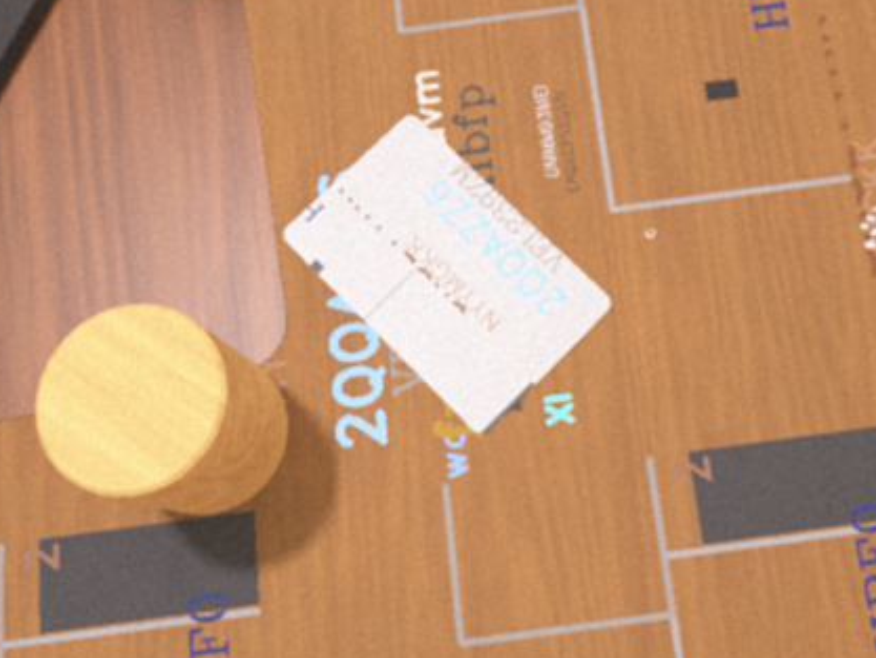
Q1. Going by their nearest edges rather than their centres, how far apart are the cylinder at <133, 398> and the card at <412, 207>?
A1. approx. 3.0 cm

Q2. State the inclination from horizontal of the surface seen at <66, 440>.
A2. approx. 0 degrees

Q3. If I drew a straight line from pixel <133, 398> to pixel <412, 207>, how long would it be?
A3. approx. 10.6 cm

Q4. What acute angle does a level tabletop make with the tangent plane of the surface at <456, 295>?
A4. approx. 0 degrees

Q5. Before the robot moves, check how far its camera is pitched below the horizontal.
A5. approx. 76 degrees

